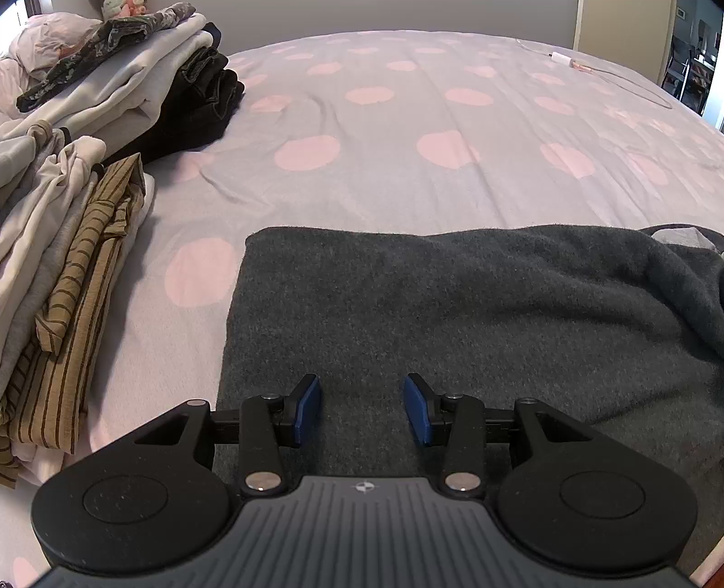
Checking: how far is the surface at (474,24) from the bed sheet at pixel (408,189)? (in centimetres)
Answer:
173.7 cm
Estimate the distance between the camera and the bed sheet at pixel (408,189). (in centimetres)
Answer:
28.4 cm
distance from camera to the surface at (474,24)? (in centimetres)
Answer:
127.0 cm
